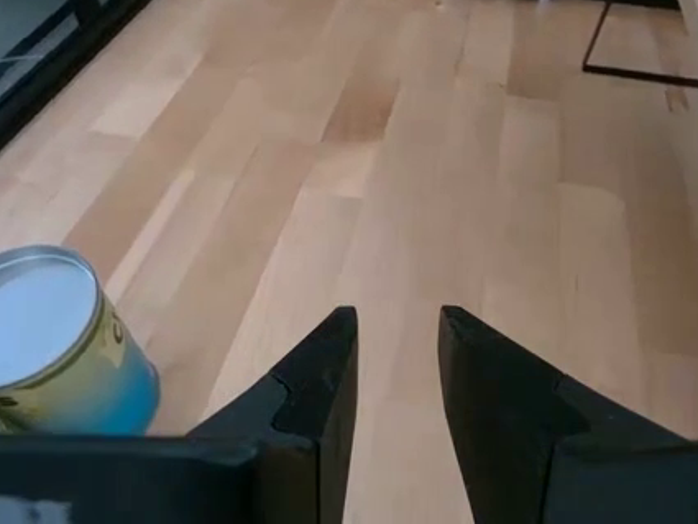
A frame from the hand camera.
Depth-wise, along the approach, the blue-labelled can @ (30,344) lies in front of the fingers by 0.085 m.
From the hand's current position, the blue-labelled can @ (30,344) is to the left.
